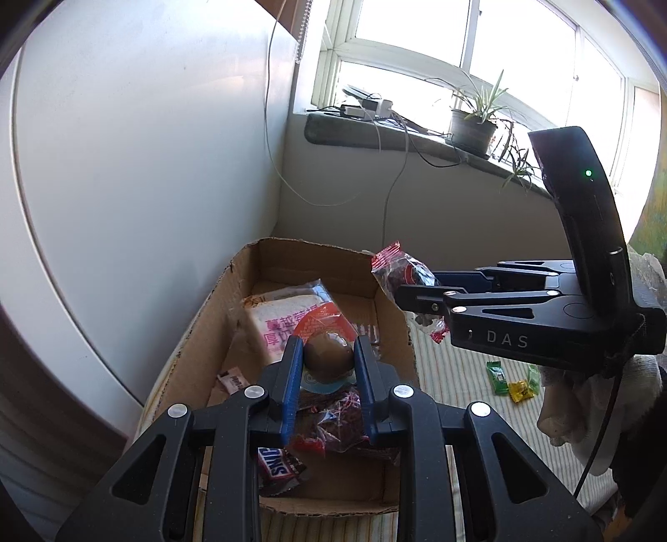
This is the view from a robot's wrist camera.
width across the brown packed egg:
0.022 m
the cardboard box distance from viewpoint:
0.148 m
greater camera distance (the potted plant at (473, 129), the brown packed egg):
The potted plant
